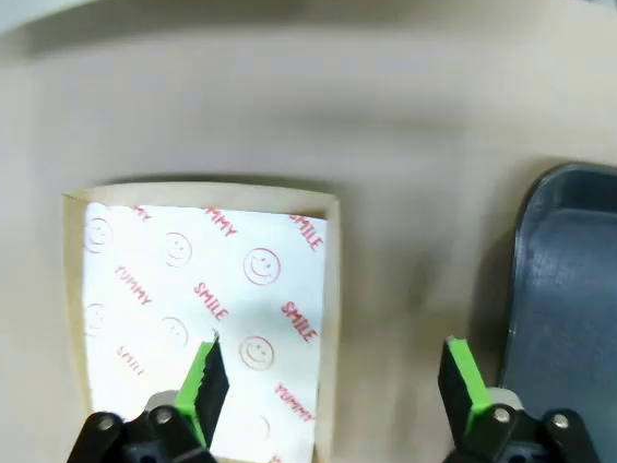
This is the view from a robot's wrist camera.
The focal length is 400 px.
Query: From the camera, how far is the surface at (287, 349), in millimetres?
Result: 175
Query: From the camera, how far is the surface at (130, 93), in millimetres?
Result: 183
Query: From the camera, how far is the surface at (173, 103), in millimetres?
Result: 180
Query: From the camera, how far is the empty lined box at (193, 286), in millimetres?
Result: 179
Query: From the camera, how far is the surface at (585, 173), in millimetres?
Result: 137
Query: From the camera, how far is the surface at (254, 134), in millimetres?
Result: 176
